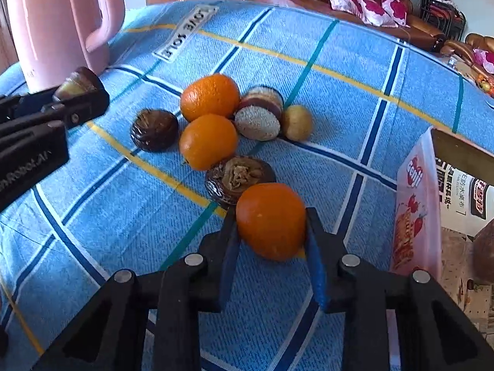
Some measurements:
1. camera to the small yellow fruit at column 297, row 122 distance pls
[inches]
6.7 inches
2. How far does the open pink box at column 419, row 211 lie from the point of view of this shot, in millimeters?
113 millimeters
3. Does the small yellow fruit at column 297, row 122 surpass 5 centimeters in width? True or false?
false
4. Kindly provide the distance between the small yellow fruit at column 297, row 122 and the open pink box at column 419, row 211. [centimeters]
10.2 centimeters
